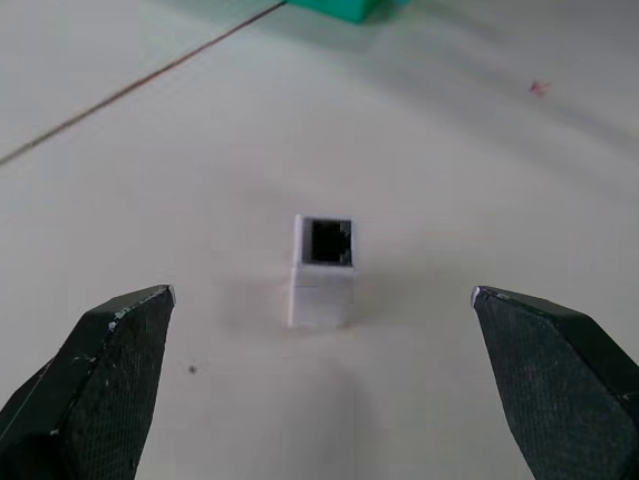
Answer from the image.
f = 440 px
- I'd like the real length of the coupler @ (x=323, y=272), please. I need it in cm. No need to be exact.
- 3 cm
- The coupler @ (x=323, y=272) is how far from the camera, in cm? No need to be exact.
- 12 cm
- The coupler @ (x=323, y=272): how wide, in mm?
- 16 mm
